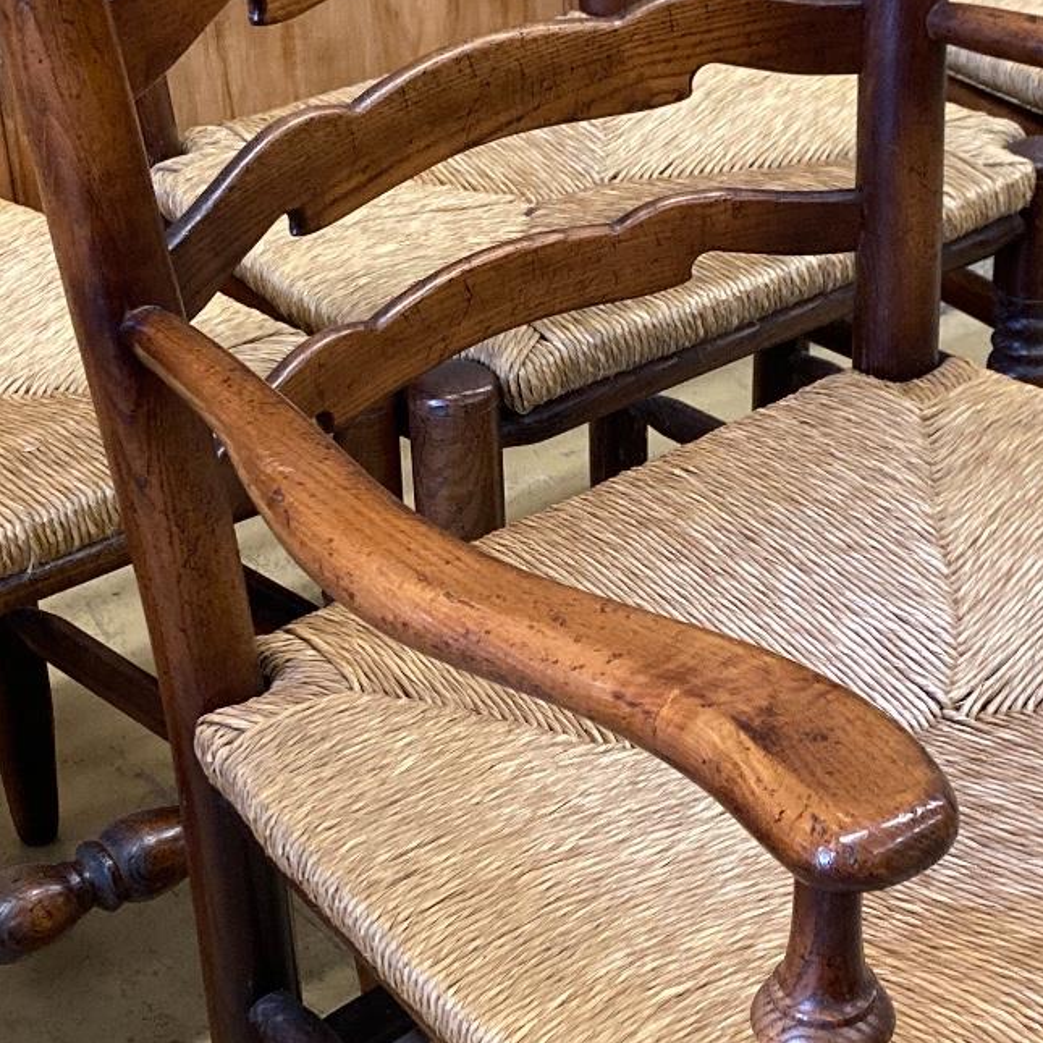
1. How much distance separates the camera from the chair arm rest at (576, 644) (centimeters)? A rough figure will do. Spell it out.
one hundred forty-three centimetres
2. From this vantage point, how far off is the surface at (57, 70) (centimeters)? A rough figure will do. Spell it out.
one hundred sixty-four centimetres
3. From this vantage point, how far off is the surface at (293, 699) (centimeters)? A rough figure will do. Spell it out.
one hundred eighty-one centimetres
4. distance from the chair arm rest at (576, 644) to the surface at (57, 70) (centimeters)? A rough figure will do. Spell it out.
forty-two centimetres
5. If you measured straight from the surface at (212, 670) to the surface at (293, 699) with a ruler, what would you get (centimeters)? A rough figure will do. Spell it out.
four centimetres
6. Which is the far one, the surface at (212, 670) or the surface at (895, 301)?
the surface at (895, 301)
